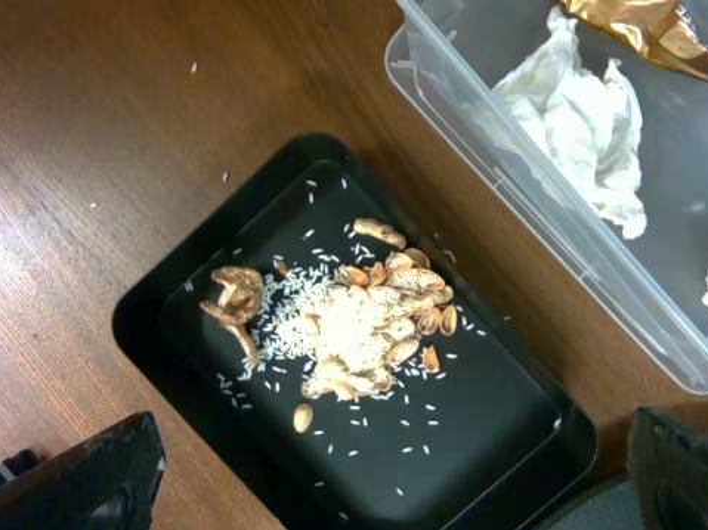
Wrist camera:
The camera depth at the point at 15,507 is 2.5 in.
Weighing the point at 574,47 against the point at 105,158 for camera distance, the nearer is the point at 574,47.
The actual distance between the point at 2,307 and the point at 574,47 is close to 16.4 in.
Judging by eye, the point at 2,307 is 14.1 in from the camera.
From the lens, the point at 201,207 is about 13.3 in away.
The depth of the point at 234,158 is 13.2 in.
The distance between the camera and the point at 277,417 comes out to 13.4 in.
